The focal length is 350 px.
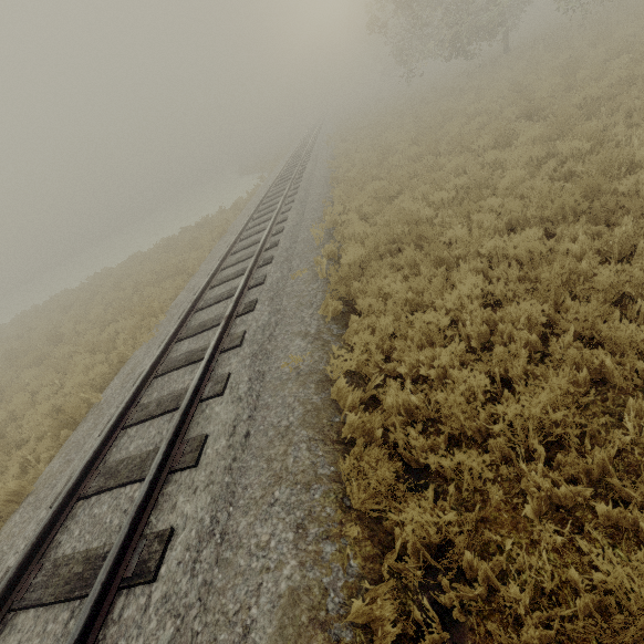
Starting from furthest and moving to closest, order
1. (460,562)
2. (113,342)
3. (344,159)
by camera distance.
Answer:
(344,159) > (113,342) > (460,562)

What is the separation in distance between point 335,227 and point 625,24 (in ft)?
52.9

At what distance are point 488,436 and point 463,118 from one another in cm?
1378

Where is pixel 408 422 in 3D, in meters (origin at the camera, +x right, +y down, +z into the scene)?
(1.03, 1.19, 4.18)

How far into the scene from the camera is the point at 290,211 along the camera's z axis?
1338cm

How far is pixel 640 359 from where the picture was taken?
3.70 metres

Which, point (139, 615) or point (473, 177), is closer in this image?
point (139, 615)

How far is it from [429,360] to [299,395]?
1822mm

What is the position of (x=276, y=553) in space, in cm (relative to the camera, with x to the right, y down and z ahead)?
(-42, 211, 321)

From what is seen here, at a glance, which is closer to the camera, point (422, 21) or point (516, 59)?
point (516, 59)

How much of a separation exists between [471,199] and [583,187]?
232 cm

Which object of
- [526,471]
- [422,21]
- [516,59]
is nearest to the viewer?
[526,471]

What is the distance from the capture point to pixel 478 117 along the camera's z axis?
1250cm

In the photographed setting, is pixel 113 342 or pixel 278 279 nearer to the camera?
pixel 278 279

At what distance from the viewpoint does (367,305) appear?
20.2 feet

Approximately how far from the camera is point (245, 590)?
3063 mm

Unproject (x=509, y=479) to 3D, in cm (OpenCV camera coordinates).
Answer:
(178, 150, 333)

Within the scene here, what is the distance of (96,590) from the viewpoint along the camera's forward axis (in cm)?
328

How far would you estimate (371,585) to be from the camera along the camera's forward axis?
299 cm
